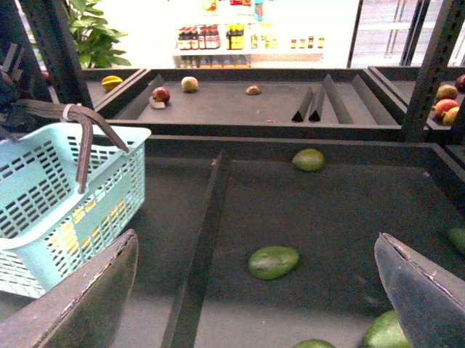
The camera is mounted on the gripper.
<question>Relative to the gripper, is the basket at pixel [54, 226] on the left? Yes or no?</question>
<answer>yes</answer>
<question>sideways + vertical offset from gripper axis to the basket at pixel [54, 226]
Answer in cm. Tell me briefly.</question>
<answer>Move 25.2 centimeters left and 18.4 centimeters down.</answer>
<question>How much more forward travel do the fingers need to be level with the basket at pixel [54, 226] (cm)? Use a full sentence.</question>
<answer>The fingertips would draw even with the basket at pixel [54, 226] after a forward move of 22.8 centimeters.</answer>
